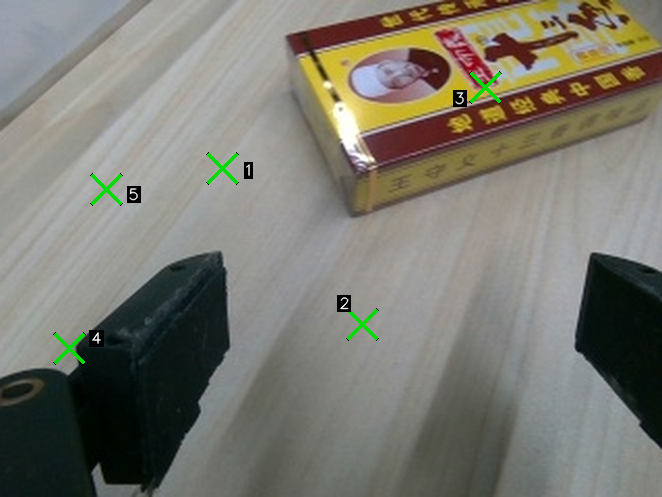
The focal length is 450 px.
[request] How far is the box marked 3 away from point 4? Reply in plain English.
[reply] Somewhere around 13.9 cm.
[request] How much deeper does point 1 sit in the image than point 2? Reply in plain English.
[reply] Close to 2.5 cm.
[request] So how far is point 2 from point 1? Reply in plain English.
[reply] Somewhere around 6.9 cm.
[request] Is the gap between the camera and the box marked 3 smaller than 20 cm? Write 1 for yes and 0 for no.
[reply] 1
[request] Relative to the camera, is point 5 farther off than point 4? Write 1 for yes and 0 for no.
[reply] 1
